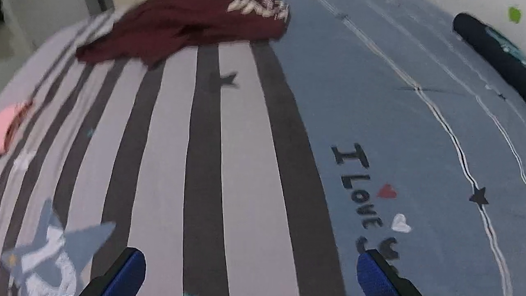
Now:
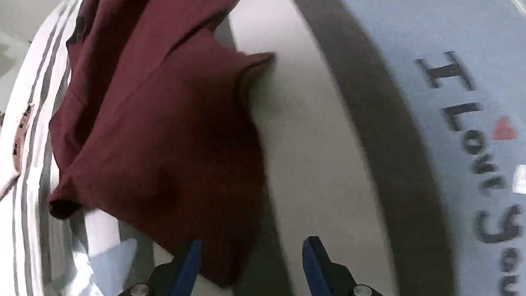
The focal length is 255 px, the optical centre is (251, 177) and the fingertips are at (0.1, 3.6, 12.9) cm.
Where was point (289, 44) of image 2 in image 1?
[252, 127]
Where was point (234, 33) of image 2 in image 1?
[220, 109]
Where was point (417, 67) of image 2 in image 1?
[331, 150]
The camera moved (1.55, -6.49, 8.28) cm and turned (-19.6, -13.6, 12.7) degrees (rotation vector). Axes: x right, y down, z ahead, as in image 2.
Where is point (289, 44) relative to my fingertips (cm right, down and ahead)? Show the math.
In image 1: (252, 127)
Lens distortion: too large to triangulate
Estimated depth ≈ 17.5 cm
Right of the camera ≈ 2.9 cm
Down from the camera ≈ -10.2 cm
Offset = (right, down, depth) - fingertips = (2.9, -10.2, 17.5) - (0.1, 3.6, 12.9) = (2.8, -13.8, 4.6) cm
Between the fingers? no
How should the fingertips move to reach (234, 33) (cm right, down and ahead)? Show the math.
In image 1: (220, 109)
Lens distortion: too large to triangulate
Estimated depth ≈ 19.7 cm
Right of the camera ≈ -1.5 cm
Down from the camera ≈ -12.7 cm
Offset = (right, down, depth) - fingertips = (-1.5, -12.7, 19.7) - (0.1, 3.6, 12.9) = (-1.6, -16.3, 6.8) cm
Between the fingers? no
